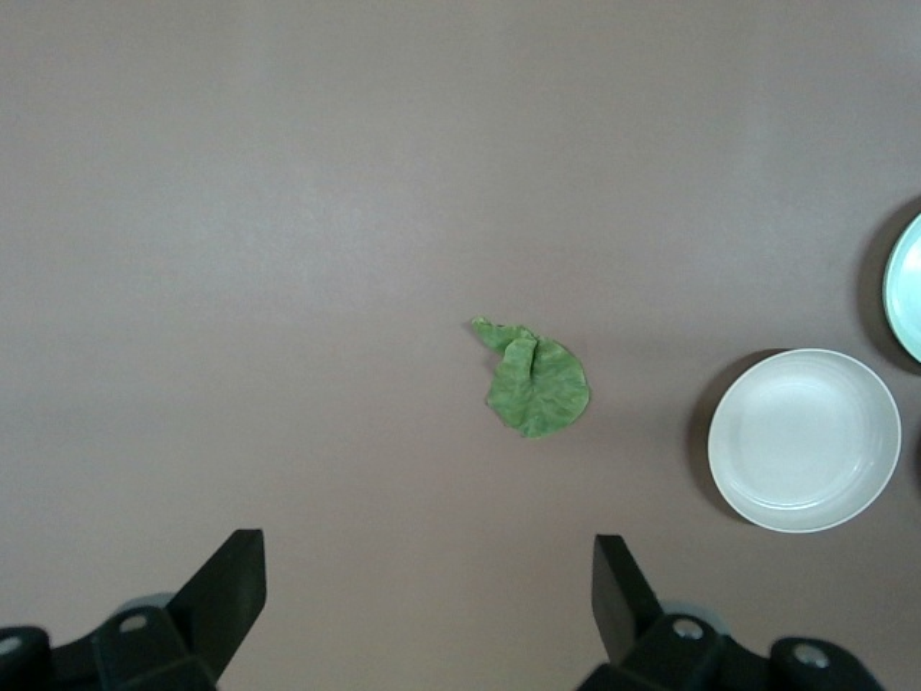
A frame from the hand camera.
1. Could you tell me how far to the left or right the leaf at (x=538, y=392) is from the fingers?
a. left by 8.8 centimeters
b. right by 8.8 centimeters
b
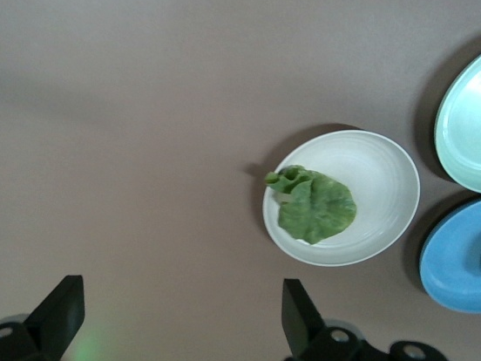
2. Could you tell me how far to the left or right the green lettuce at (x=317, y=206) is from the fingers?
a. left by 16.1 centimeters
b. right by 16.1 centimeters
b
